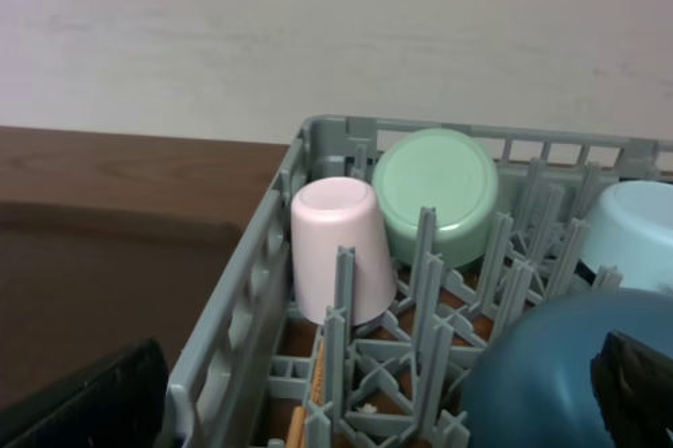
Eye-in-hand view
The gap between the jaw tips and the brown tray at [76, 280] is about 13.8 in.
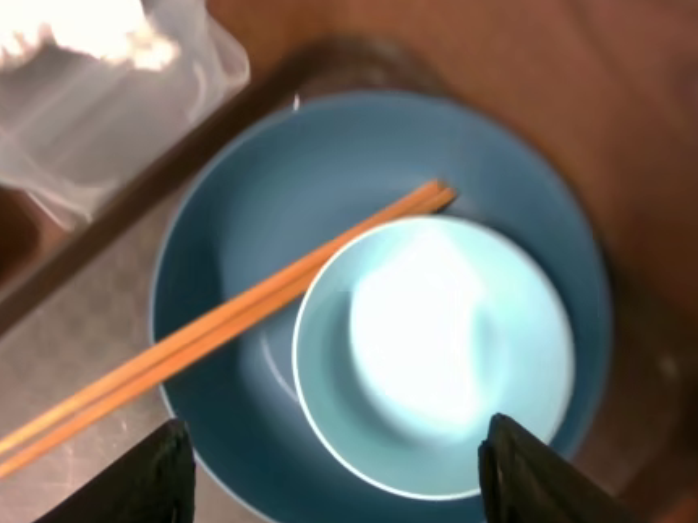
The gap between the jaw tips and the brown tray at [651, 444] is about 9.6 in.
